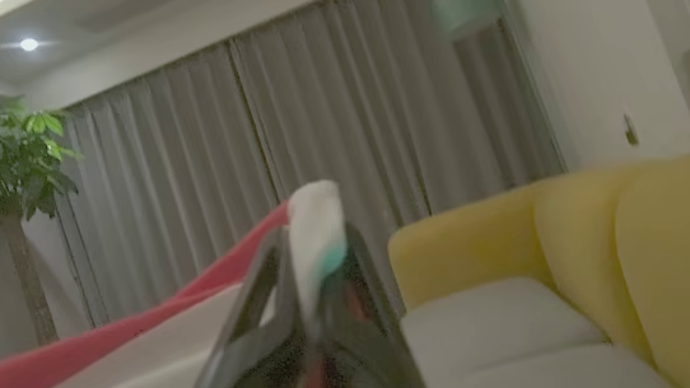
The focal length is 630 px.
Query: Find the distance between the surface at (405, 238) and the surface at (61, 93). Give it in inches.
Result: 98.2 in
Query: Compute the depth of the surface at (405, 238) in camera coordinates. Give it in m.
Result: 2.769 m
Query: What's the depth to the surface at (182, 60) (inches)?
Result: 151.3 in
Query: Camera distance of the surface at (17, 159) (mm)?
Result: 3025 mm
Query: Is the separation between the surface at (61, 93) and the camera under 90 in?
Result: no
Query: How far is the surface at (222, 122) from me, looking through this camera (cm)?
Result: 379.8 cm
